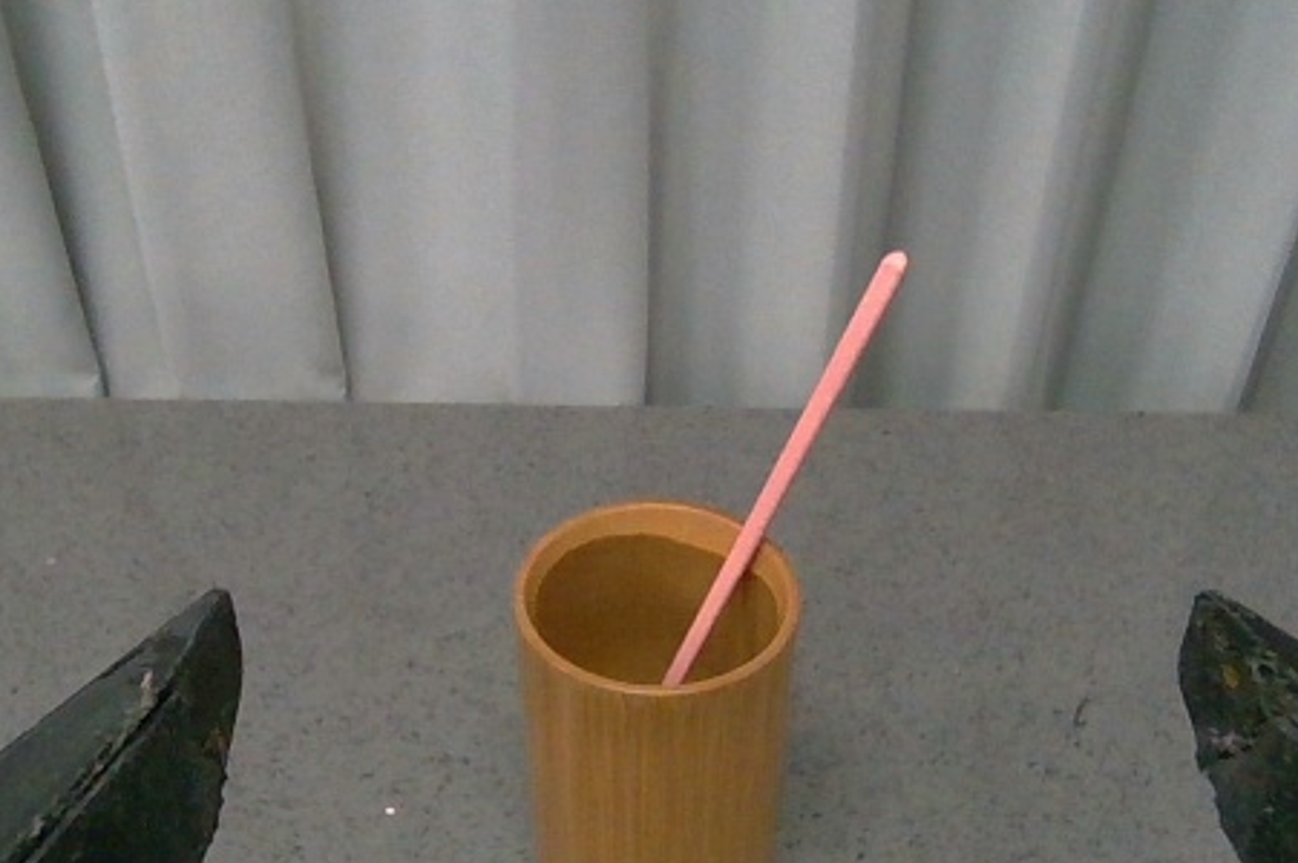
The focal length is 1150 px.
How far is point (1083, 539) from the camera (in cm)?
55.0
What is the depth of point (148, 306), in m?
0.632
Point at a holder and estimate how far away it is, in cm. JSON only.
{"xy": [657, 766], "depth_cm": 31.3}
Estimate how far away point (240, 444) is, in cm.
61.2
